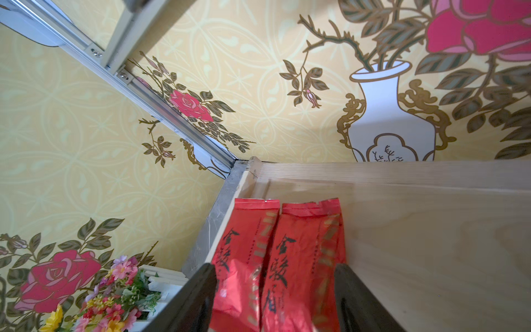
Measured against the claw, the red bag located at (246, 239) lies left.
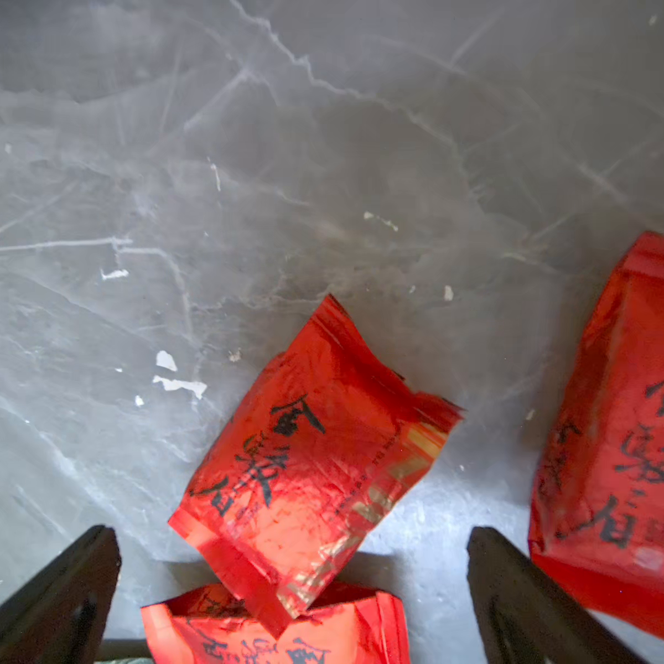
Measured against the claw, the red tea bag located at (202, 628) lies left.
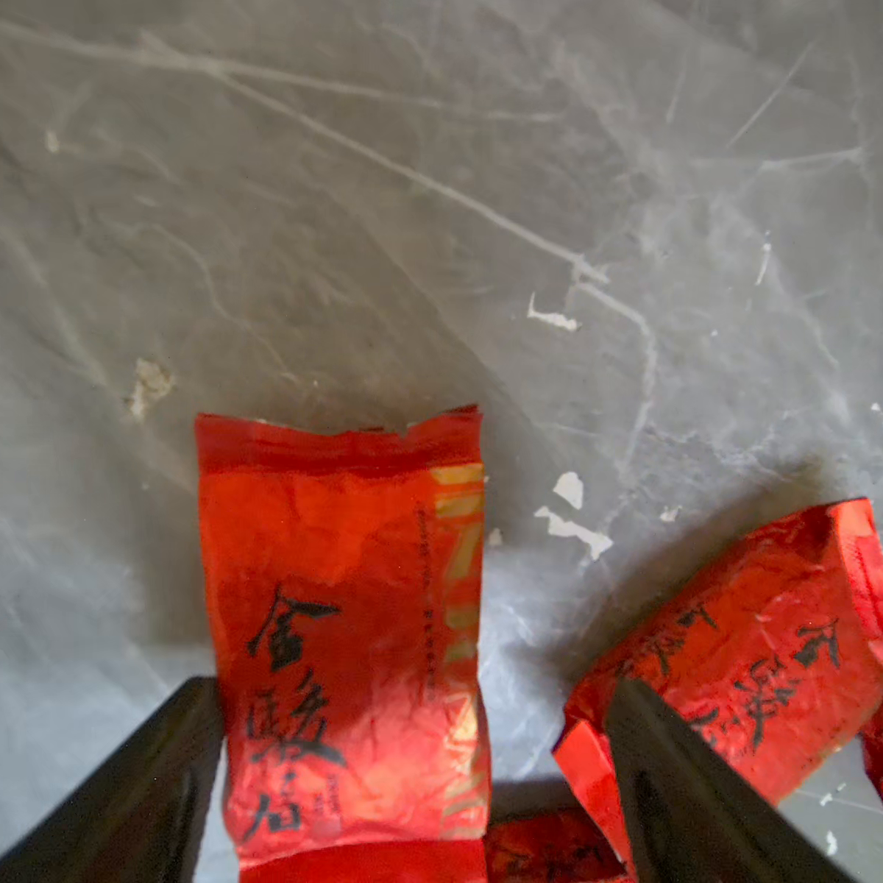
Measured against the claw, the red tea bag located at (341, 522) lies left.
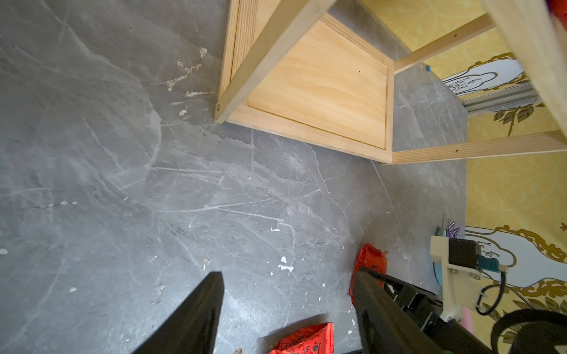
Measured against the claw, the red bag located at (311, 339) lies right.
